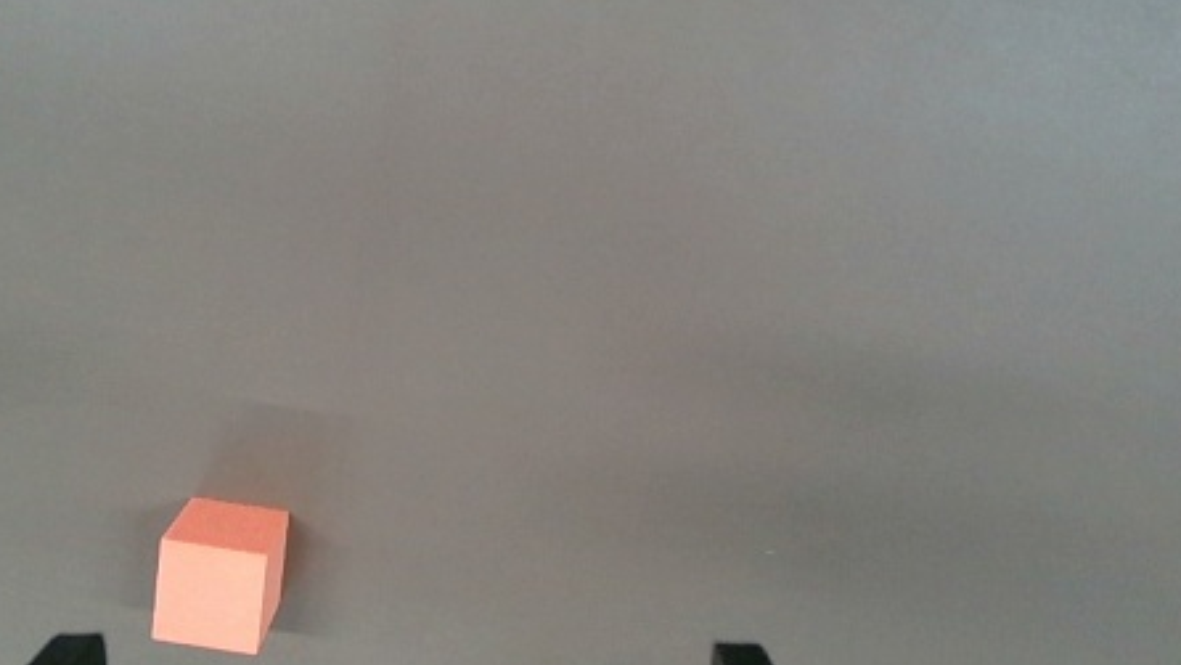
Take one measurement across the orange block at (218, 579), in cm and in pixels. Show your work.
Real span ≈ 8.2 cm
Edges: (209, 648), (229, 504)
Span in pixels = √((229 − 209)² + (648 − 504)²) = 145 px
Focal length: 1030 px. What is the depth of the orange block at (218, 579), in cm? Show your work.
Depth = focal length × real span / span in pixels = 1030 × 8.2 / 145 = 58.2 cm
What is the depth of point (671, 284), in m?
0.59
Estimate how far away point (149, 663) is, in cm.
64.6
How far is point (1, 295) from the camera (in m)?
0.59
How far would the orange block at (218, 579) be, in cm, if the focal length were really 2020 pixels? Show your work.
Depth = focal length × real span / span in pixels = 2020 × 8.2 / 145 = 114.2 cm
